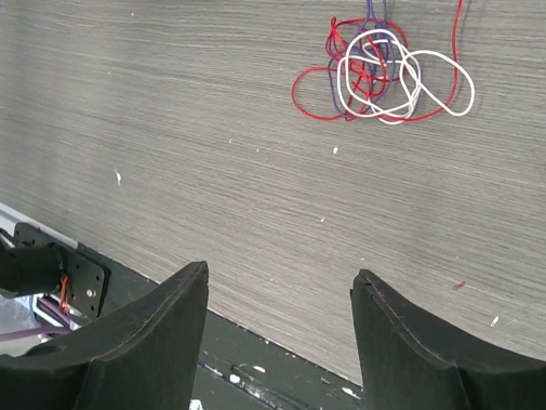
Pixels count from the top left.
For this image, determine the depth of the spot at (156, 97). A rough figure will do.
480 millimeters
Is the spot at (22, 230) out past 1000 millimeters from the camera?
No
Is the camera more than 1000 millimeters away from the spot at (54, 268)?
No
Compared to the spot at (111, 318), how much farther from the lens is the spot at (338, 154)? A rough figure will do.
275 millimeters
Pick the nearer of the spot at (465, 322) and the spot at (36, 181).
The spot at (465, 322)
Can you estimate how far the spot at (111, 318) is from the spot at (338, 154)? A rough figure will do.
299 millimeters
